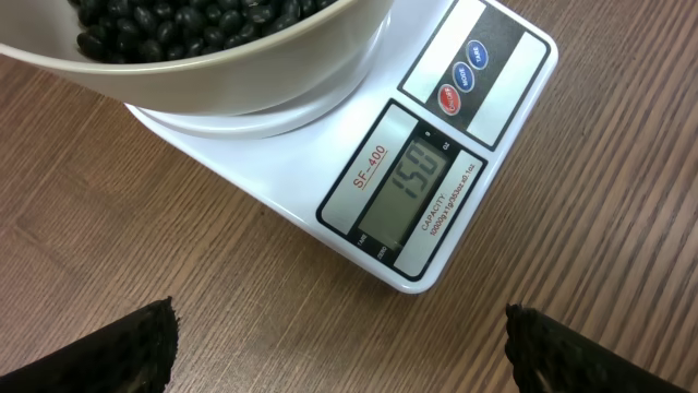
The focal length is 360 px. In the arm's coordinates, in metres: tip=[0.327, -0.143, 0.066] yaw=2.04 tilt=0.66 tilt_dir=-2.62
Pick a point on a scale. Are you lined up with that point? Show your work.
Scale: pixel (262, 164)
Spot straight below the gripper: (354, 300)
Error right in the picture ≈ -0.042 m
Error up in the picture ≈ 0.062 m
Picture right, in the arm's axes = (cos(yaw), sin(yaw)) = (cos(2.04), sin(2.04)) = (-0.452, 0.892)
Picture up, in the arm's axes = (-sin(yaw), cos(yaw)) = (-0.892, -0.452)
Move = error right × picture right + error up × picture up = -0.042 × (-0.452, 0.892) + 0.062 × (-0.892, -0.452) = (-0.036, -0.065) m
New position = tip + move = (0.327, -0.143) + (-0.036, -0.065) = (0.291, -0.208) m
Distance to move = √((-0.036)² + (-0.065)²) = 0.074 m
Lined up (within 0.02 m)? 0.074 ≥ 0.02, so no
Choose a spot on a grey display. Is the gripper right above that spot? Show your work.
Grey display: pixel (409, 187)
Spot straight below the gripper: (354, 300)
Error right in the picture ≈ 0.025 m
Error up in the picture ≈ 0.052 m
Picture right, in the arm's axes = (cos(yaw), sin(yaw)) = (cos(2.04), sin(2.04)) = (-0.452, 0.892)
Picture up, in the arm's axes = (-sin(yaw), cos(yaw)) = (-0.892, -0.452)
Move = error right × picture right + error up × picture up = 0.025 × (-0.452, 0.892) + 0.052 × (-0.892, -0.452) = (-0.058, -0.001) m
New position = tip + move = (0.327, -0.143) + (-0.058, -0.001) = (0.269, -0.144) m
Distance to move = √((-0.058)² + (-0.001)²) = 0.058 m
Lined up (within 0.02 m)? 0.058 ≥ 0.02, so no
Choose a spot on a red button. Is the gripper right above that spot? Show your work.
Red button: pixel (447, 98)
Spot straight below the gripper: (354, 300)
Error right in the picture ≈ 0.045 m
Error up in the picture ≈ 0.096 m
Picture right, in the arm's axes = (cos(yaw), sin(yaw)) = (cos(2.04), sin(2.04)) = (-0.452, 0.892)
Picture up, in the arm's axes = (-sin(yaw), cos(yaw)) = (-0.892, -0.452)
Move = error right × picture right + error up × picture up = 0.045 × (-0.452, 0.892) + 0.096 × (-0.892, -0.452) = (-0.106, -0.003) m
New position = tip + move = (0.327, -0.143) + (-0.106, -0.003) = (0.221, -0.146) m
Distance to move = √((-0.106)² + (-0.003)²) = 0.106 m
Lined up (within 0.02 m)? 0.106 ≥ 0.02, so no
